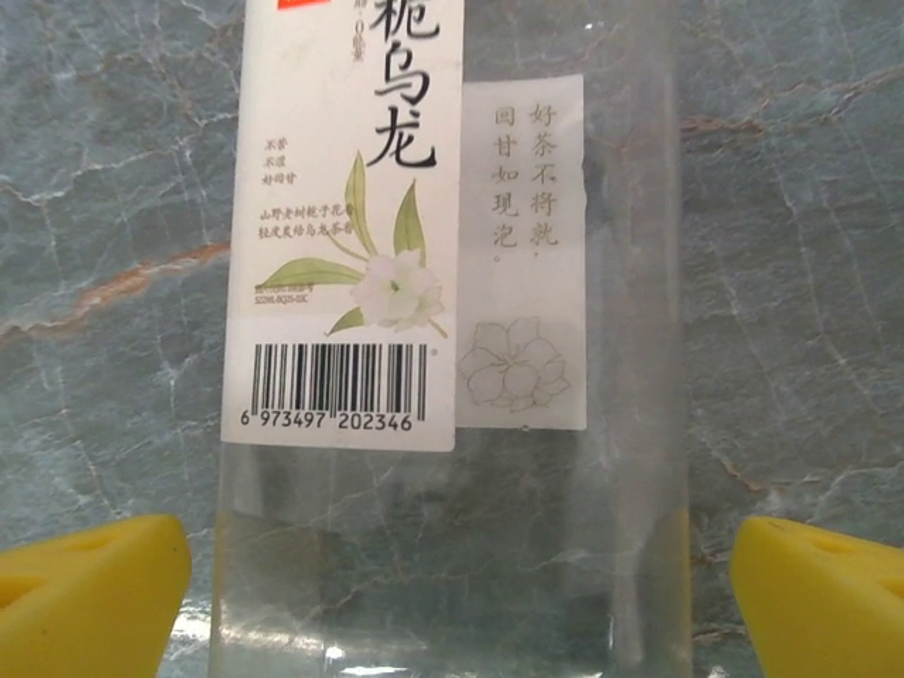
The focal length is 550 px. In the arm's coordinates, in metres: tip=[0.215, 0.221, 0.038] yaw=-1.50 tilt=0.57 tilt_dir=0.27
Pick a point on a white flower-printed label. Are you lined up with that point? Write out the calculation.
White flower-printed label: at (343, 274)
Spot straight below the gripper: (473, 510)
Gap right in the picture ≈ -0.013 m
Gap up in the picture ≈ 0.041 m
Picture right, in the arm's axes = (cos(yaw), sin(yaw)) = (cos(-1.50), sin(-1.50)) = (0.071, -0.997)
Picture up, in the arm's axes = (-sin(yaw), cos(yaw)) = (0.997, 0.071)
Move = gap right × picture right + gap up × picture up = -0.013 × (0.071, -0.997) + 0.041 × (0.997, 0.071) = (0.040, 0.016) m
New position = tip + move = (0.215, 0.221) + (0.040, 0.016) = (0.255, 0.237) m
Distance to move = √(0.040² + 0.016²) = 0.043 m
Lined up (within 0.02 m)? 0.043 ≥ 0.02, so no
